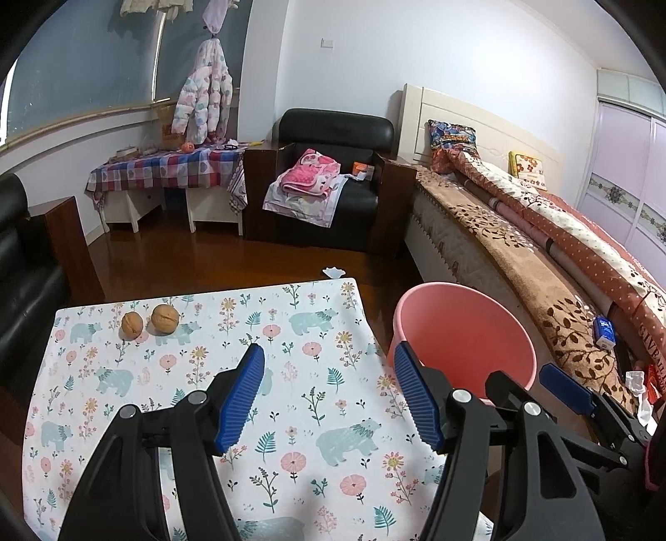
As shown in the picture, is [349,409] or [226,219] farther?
[226,219]

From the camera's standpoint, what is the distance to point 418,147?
161.3 centimetres

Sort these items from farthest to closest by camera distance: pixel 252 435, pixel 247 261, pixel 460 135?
pixel 460 135
pixel 247 261
pixel 252 435

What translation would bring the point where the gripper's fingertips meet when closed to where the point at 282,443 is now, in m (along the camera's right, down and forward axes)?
(-0.046, 0.119, 0.076)

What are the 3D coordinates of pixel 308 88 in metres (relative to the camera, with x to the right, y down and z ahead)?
(-0.171, -1.452, 1.521)

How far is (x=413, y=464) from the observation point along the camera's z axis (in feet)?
0.63

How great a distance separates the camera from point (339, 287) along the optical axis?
39.3cm

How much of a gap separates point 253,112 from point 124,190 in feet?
3.57

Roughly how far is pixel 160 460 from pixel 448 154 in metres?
1.80

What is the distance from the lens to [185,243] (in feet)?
4.63

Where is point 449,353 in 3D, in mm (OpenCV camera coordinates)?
(221, 132, 430)

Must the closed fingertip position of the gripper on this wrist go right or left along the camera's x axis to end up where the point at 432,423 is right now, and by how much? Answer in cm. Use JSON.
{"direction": "right", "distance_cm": 3.4}

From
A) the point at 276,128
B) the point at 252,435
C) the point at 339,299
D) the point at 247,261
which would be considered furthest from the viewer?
the point at 276,128

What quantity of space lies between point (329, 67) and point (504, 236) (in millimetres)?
1723

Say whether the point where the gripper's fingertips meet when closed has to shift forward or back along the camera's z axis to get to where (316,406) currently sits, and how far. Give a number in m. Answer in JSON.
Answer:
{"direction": "forward", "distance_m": 0.115}

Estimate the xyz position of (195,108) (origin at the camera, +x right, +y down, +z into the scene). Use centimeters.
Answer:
(-85.2, -109.1, 117.2)

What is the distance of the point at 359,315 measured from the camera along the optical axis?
0.35 meters

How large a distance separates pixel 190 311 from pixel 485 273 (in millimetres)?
749

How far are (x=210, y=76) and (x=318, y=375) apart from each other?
186.0 centimetres

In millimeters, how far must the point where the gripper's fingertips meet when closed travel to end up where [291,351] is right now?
182

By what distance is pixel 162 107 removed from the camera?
3.801ft

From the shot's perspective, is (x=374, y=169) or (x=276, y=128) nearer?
(x=374, y=169)

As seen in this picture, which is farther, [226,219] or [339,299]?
[226,219]

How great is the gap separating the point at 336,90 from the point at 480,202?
134.3cm

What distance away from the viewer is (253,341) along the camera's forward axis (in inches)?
11.93

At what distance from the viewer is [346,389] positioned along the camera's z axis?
0.871 ft

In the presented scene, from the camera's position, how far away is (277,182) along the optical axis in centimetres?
125.2
